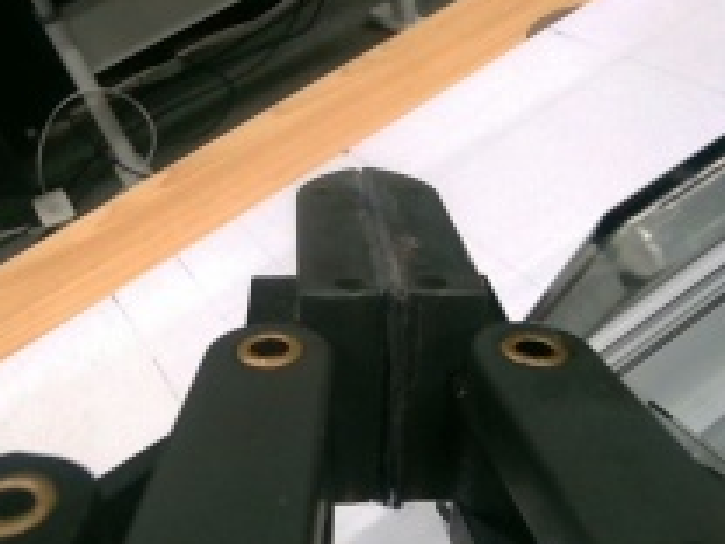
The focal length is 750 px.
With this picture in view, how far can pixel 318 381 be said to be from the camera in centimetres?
7.3

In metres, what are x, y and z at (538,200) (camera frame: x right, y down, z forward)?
(0.066, -0.027, 0.291)

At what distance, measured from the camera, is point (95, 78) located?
153.5 centimetres

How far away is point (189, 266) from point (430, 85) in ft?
0.555

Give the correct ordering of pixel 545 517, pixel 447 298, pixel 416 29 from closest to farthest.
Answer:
1. pixel 545 517
2. pixel 447 298
3. pixel 416 29

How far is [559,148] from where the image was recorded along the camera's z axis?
31.1 centimetres

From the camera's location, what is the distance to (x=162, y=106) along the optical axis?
186.1cm

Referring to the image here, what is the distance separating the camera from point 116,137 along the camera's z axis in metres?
1.596

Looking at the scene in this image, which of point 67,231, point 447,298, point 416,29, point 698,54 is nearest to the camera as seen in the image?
point 447,298

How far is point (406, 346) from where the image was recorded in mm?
88

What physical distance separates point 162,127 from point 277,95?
0.290 m

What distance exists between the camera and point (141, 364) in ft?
0.916

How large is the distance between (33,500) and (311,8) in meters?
2.127

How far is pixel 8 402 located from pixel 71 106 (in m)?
1.488

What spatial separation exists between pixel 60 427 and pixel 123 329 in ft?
0.153

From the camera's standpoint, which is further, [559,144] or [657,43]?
[657,43]

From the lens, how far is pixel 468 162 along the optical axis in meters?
0.318

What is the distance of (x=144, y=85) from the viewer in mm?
1939

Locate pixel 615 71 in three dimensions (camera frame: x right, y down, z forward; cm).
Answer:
(11.1, -8.8, 33.9)

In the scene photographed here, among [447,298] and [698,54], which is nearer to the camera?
[447,298]

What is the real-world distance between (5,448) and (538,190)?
221 mm

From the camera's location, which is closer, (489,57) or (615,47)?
(615,47)

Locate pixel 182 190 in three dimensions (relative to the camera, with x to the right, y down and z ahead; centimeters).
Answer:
(-9.4, -4.3, 39.0)
